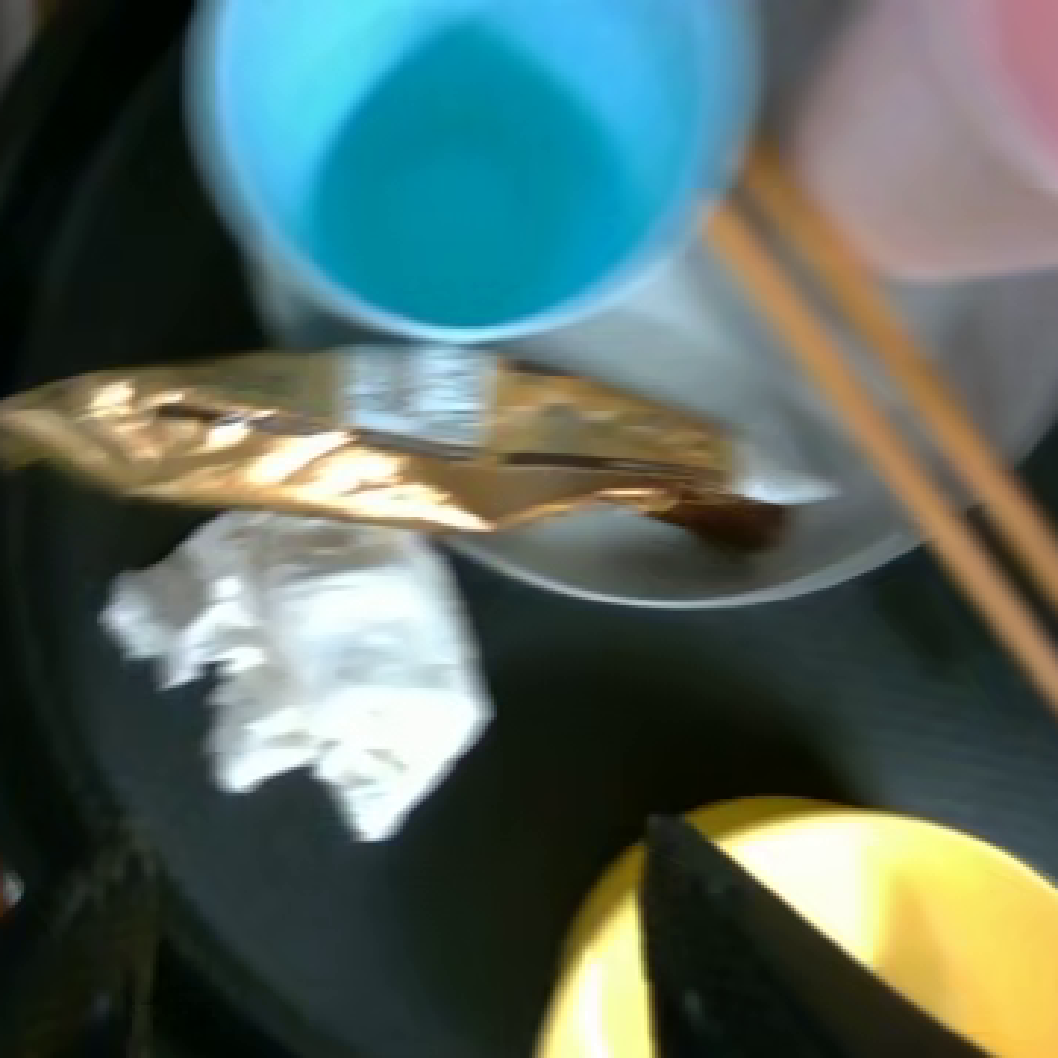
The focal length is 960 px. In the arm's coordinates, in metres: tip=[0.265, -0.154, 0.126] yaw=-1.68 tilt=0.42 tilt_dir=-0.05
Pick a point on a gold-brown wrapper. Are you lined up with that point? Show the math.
Gold-brown wrapper: pixel (433, 439)
Spot straight below the gripper: (412, 675)
Error right in the image ~ 0.004 m
Error up in the image ~ 0.050 m
Image right, in the arm's axes = (cos(yaw), sin(yaw)) = (cos(-1.68), sin(-1.68)) = (-0.109, -0.994)
Image up, in the arm's axes = (-sin(yaw), cos(yaw)) = (0.994, -0.109)
Move = error right * image right + error up * image up = 0.004 * (-0.109, -0.994) + 0.050 * (0.994, -0.109) = (0.049, -0.009) m
New position = tip + move = (0.265, -0.154) + (0.049, -0.009) = (0.314, -0.163) m
Distance to move = sqrt(0.049**2 + (-0.009)**2) = 0.050 m
Lined up (within 0.02 m)? 0.050 >= 0.02, so no
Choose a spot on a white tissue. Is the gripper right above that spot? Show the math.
White tissue: pixel (307, 603)
Spot straight below the gripper: (412, 675)
Error right in the image ~ -0.023 m
Error up in the image ~ 0.015 m
Image right, in the arm's axes = (cos(yaw), sin(yaw)) = (cos(-1.68), sin(-1.68)) = (-0.109, -0.994)
Image up, in the arm's axes = (-sin(yaw), cos(yaw)) = (0.994, -0.109)
Move = error right * image right + error up * image up = -0.023 * (-0.109, -0.994) + 0.015 * (0.994, -0.109) = (0.017, 0.021) m
New position = tip + move = (0.265, -0.154) + (0.017, 0.021) = (0.282, -0.133) m
Distance to move = sqrt(0.017**2 + 0.021**2) = 0.027 m
Lined up (within 0.02 m)? 0.027 >= 0.02, so no
